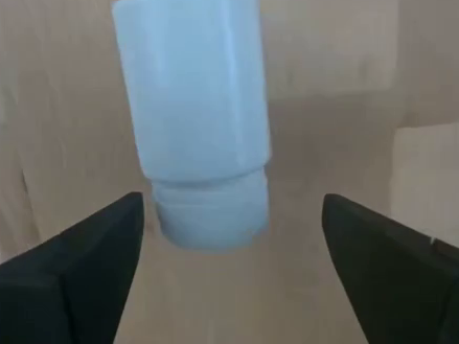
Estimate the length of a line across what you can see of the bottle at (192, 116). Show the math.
Physical span: about 3.7 cm
Edge pixels: (134, 126), (265, 104)
Span in pixels = sqrt((265 - 134)^2 + (126 - 104)^2) = 133 px
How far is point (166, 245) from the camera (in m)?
0.134
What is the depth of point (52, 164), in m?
0.126
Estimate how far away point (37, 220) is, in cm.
13.1
